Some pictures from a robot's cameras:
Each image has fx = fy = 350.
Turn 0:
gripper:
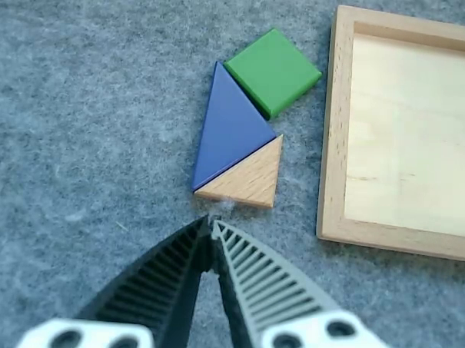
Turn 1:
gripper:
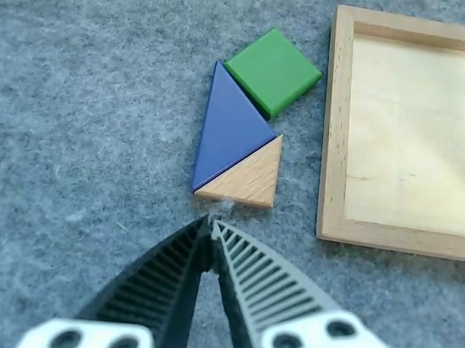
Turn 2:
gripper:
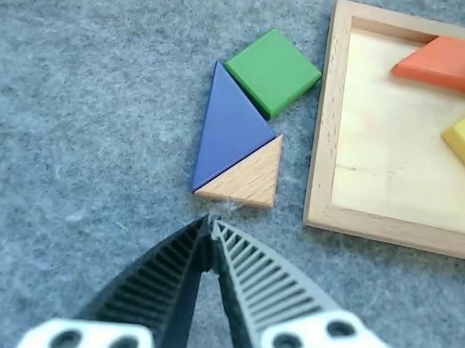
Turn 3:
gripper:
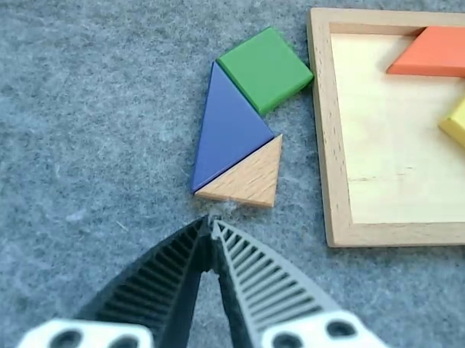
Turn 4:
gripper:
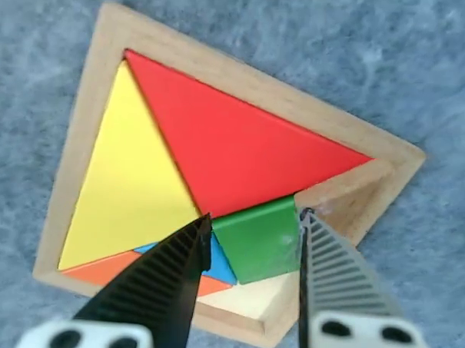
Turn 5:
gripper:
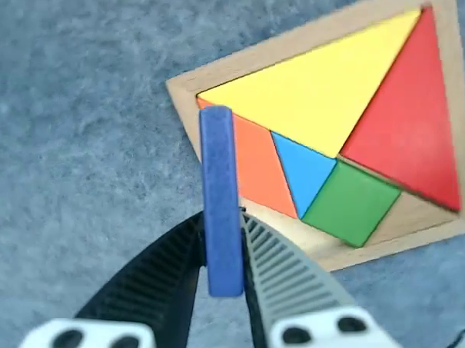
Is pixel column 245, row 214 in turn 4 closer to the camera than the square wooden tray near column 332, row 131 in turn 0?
yep
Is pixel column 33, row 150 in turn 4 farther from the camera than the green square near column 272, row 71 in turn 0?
nope
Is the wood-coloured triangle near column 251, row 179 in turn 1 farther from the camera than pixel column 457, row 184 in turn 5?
nope
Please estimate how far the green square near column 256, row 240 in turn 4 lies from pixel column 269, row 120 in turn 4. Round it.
2 in
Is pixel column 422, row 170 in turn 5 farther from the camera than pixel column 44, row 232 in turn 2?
yep
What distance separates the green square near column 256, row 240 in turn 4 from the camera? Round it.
6 in
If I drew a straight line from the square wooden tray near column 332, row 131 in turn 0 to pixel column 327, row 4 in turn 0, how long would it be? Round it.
3 in
